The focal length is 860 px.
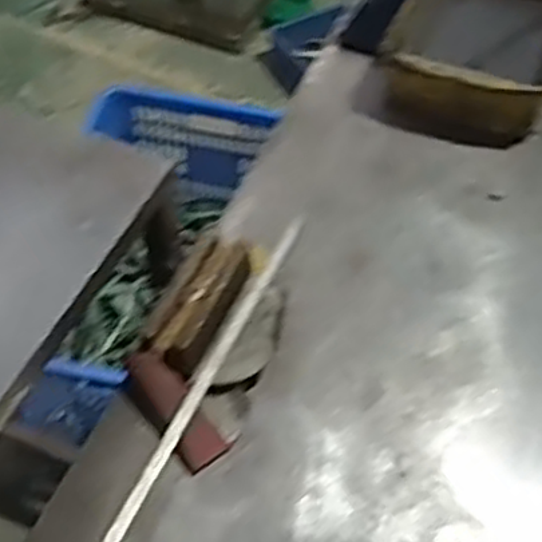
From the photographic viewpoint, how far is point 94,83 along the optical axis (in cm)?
204.3

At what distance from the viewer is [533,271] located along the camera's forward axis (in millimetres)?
799

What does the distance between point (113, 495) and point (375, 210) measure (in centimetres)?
35.3

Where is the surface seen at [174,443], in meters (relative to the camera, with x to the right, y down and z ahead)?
(-0.073, 0.131, 0.676)

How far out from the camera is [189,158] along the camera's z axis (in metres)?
1.614

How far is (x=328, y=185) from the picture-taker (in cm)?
85.9

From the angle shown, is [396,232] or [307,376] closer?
[307,376]

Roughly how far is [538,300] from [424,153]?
19.7 cm

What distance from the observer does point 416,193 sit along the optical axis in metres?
0.848

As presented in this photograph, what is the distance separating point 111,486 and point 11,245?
0.199 m

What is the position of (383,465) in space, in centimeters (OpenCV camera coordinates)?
(8.8, 15.0, 67.8)

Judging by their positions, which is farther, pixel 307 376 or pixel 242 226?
pixel 242 226

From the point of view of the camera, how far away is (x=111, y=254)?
633 mm

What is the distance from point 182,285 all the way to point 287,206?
0.161 meters

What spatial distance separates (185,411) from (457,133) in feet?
1.455

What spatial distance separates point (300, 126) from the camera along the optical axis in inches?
36.88

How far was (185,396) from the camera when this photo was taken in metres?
0.701

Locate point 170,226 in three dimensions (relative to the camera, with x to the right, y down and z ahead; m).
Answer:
(-0.084, -0.038, 0.725)

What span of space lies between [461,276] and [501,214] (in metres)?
0.087

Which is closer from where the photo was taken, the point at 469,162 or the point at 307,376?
the point at 307,376

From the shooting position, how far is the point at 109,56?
6.648 feet
